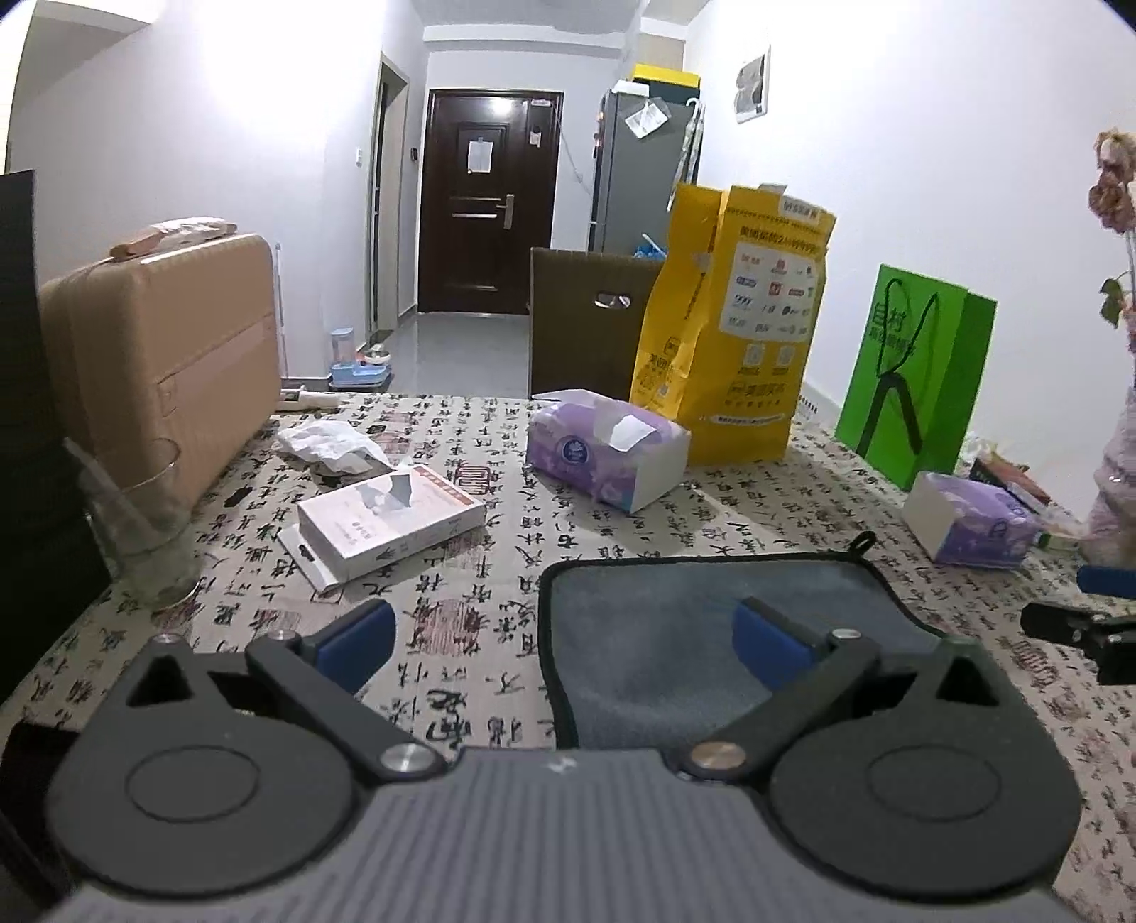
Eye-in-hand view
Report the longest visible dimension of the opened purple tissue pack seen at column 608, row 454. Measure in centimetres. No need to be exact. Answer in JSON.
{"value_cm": 16}

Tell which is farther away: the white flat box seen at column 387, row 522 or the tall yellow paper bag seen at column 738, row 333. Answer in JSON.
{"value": "tall yellow paper bag"}

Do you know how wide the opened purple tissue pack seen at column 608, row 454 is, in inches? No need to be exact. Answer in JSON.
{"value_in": 4}

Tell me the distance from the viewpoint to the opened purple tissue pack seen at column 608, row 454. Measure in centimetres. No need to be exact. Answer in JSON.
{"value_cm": 46}

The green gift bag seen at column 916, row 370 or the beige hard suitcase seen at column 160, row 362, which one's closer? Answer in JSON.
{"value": "beige hard suitcase"}

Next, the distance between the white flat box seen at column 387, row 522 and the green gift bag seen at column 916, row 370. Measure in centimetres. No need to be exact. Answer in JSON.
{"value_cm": 62}

